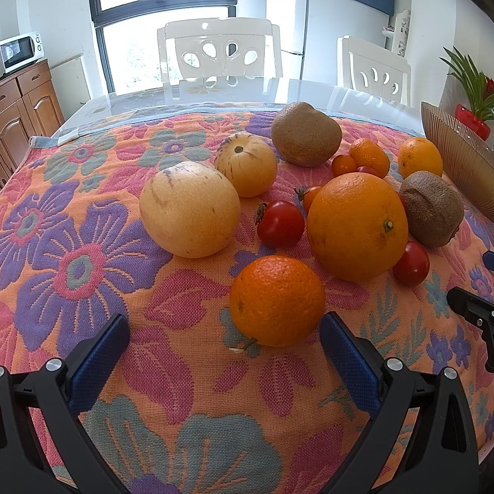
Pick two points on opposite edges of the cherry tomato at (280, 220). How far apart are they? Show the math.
Real size ≈ 2.7 cm
Endpoints: (280, 200), (280, 247)
Apparent size = 247 − 200 = 47 px
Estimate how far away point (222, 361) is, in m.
0.100
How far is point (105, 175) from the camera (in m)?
0.184
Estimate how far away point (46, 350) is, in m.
0.096
